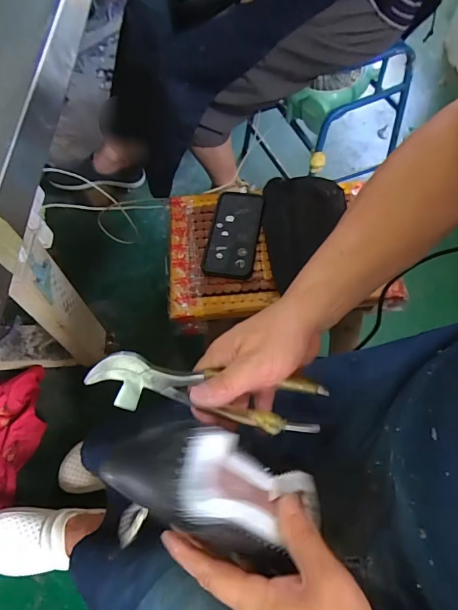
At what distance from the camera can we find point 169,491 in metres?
0.233

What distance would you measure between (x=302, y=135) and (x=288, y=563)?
1.084 meters

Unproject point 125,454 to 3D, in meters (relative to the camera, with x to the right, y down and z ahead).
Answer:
(-0.070, 0.101, 0.270)

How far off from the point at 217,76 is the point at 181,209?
1.158ft

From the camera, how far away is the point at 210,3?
2.684 feet

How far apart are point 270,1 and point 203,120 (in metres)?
0.265

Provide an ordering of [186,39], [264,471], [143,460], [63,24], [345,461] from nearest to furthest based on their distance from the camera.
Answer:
[143,460]
[264,471]
[345,461]
[63,24]
[186,39]

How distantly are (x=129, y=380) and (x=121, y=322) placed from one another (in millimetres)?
846

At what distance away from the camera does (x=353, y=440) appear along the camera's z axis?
0.391 metres

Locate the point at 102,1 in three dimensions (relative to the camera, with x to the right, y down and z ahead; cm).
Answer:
(-63.1, -151.8, 198.8)

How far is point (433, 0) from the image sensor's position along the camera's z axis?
0.858m

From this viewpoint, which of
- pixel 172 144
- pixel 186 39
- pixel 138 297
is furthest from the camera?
pixel 138 297

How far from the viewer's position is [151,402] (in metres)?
1.108

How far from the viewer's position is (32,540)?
2.478 ft

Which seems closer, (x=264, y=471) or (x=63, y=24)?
(x=264, y=471)

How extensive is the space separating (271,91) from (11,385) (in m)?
0.919

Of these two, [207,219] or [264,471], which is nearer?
[264,471]

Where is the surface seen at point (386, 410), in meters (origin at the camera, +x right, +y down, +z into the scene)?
(0.157, 0.105, 0.397)

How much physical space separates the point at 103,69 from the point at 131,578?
1.717 m

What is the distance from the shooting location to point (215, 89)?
2.738 ft

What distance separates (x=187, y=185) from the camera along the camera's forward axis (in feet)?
4.716

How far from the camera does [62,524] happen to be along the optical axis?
0.768m

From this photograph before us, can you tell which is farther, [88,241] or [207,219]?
[88,241]
